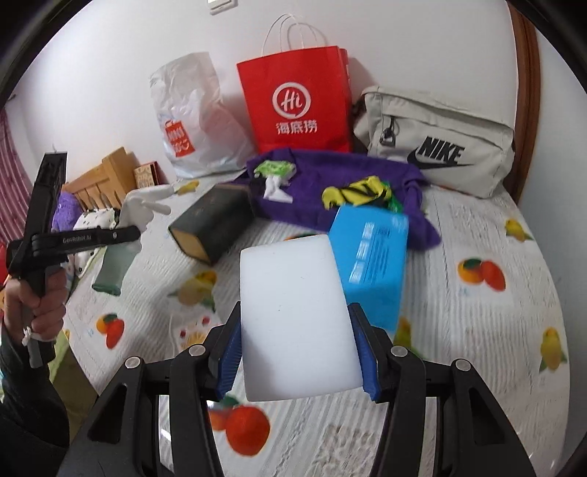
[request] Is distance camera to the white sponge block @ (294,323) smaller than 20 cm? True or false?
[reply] true
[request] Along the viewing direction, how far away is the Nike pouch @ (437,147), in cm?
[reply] 33.4 cm
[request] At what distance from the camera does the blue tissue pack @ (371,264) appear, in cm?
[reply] 19.9 cm
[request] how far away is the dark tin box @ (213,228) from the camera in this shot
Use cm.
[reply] 29.1 cm
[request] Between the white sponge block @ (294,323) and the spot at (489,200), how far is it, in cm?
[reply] 49.2 cm
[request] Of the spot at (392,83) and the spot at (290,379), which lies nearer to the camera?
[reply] the spot at (290,379)
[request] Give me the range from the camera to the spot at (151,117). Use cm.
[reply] 62.0 cm
